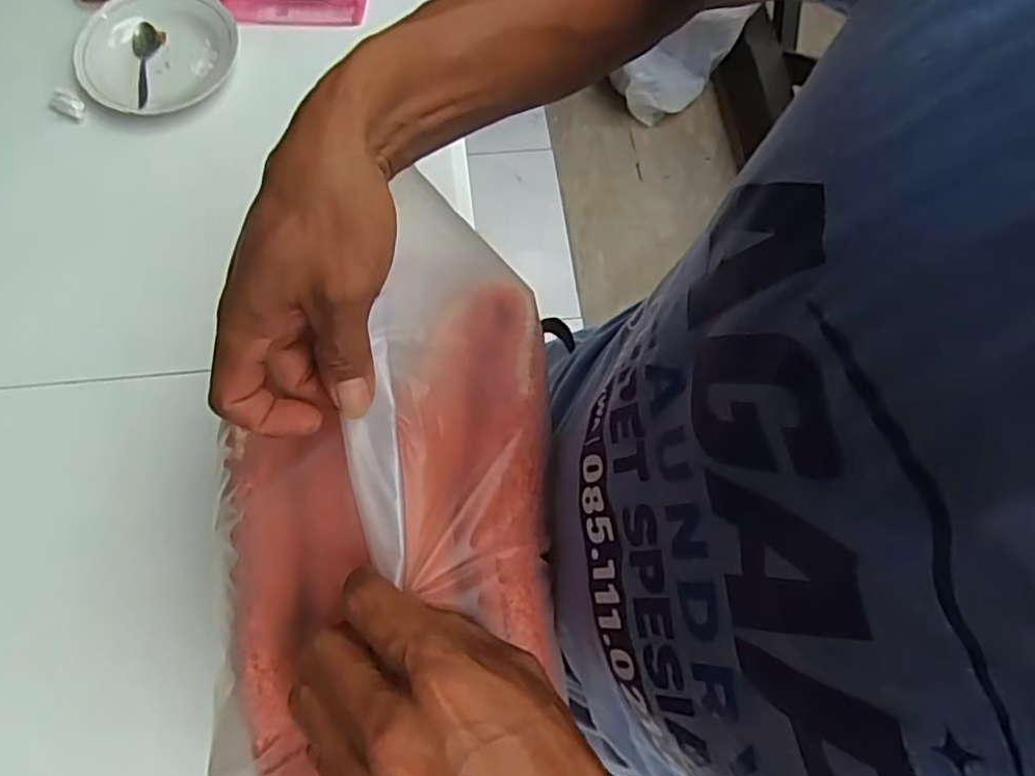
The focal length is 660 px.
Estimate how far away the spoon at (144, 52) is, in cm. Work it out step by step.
Edge pixels: (160, 31), (138, 108)
Actual size across the line of sight ≈ 11.6 cm
Size in pixels = √((160 - 138)² + (108 - 31)²) = 80 px
Distance from the camera = focal length × actual size / size in pixels = 660 × 11.6 / 80 = 95.7 cm
